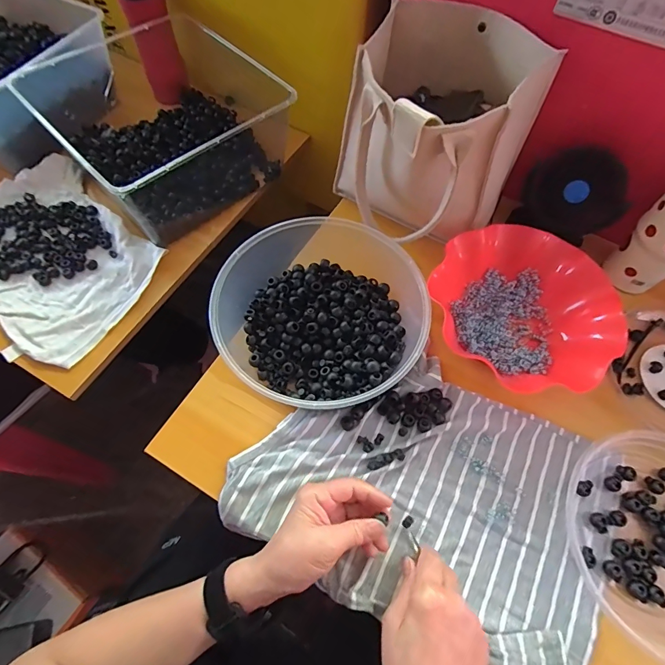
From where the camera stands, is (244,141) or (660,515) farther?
(244,141)

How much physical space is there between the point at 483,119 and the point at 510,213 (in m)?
0.26

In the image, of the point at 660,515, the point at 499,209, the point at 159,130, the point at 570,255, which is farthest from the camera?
the point at 159,130

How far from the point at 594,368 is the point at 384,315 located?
241 millimetres

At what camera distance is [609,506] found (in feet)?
1.40

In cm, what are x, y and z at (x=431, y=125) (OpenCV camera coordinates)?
(9.7, -20.2, 38.4)

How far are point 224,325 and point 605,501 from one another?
46.9 cm

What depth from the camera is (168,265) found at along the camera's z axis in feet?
1.94

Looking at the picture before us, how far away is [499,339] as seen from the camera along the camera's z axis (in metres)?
0.50

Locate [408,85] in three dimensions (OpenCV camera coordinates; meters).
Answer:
(0.109, -0.352, 0.559)

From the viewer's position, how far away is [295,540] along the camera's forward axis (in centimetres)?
34.2

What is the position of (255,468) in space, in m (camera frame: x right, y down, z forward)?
(-0.083, 0.148, 0.427)

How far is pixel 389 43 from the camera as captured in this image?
51.0 cm

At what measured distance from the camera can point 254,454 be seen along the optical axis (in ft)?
1.42

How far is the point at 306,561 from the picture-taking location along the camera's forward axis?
1.109ft

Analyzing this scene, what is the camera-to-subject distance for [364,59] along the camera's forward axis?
419mm

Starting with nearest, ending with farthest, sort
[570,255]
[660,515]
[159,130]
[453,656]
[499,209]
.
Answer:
[453,656] < [660,515] < [570,255] < [499,209] < [159,130]

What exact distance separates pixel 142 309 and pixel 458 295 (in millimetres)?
443

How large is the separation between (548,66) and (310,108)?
585 millimetres

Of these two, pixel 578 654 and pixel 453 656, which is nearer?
pixel 453 656

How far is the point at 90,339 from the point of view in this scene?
0.54 m

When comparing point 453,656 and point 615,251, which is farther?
point 615,251

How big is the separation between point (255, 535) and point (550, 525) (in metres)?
0.31
